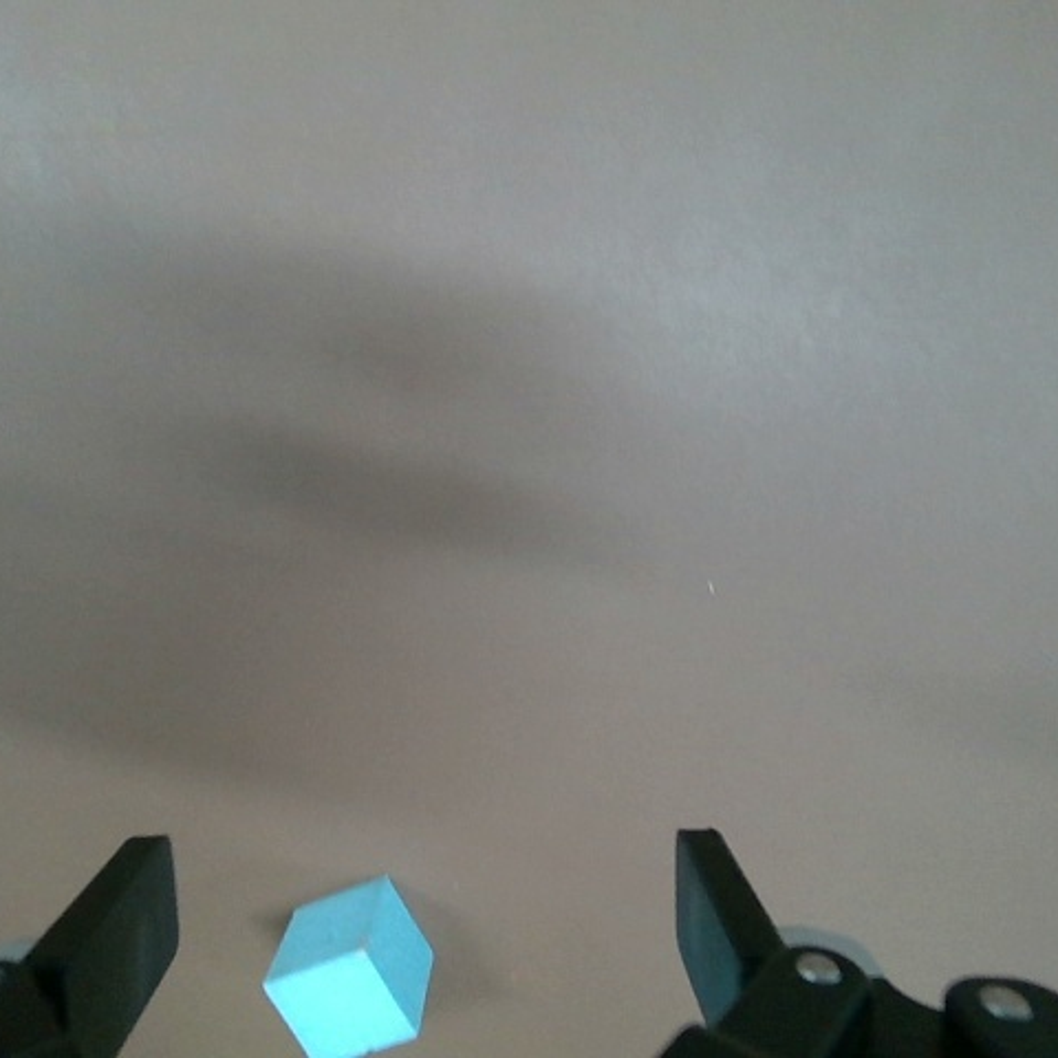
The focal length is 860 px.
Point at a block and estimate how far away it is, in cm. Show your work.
Pixel: (349, 975)
Edges: (275, 1003), (427, 946)
Span in pixels = √((427 − 275)² + (1003 − 946)²) = 162 px
True span ≈ 8.8 cm
Distance from the camera = focal length × true span ÷ span in pixels = 860 × 8.8 ÷ 162 = 46.7 cm
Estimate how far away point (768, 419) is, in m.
0.397
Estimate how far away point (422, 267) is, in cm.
39.3
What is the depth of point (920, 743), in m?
0.433
